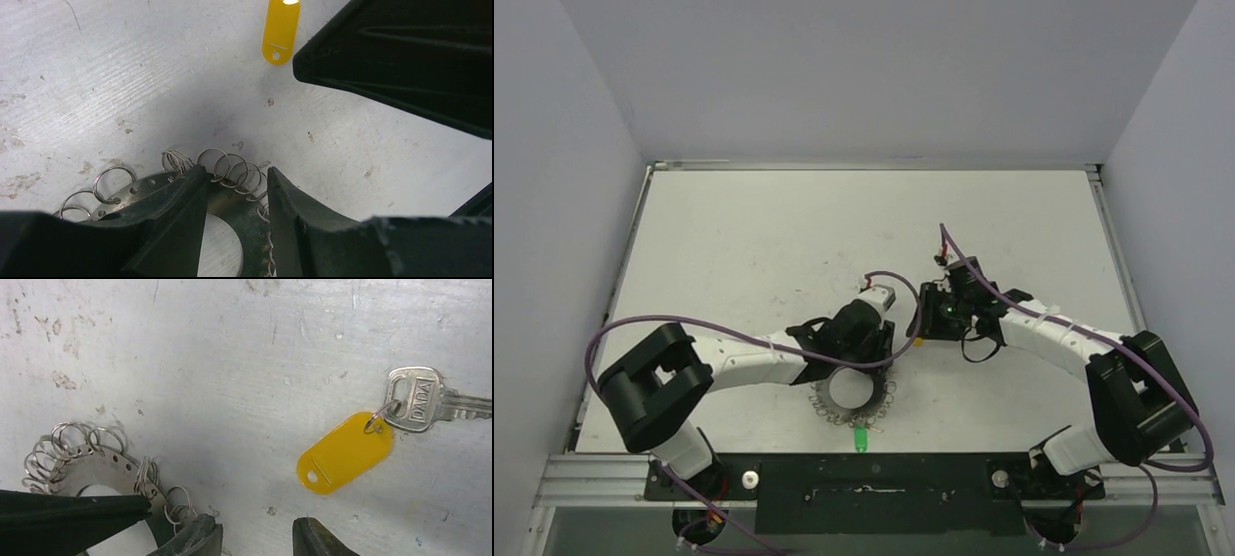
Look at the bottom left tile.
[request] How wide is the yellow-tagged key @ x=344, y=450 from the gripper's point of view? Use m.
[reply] Around 0.022 m.
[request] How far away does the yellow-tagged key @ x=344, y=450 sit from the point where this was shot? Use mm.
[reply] Around 171 mm.
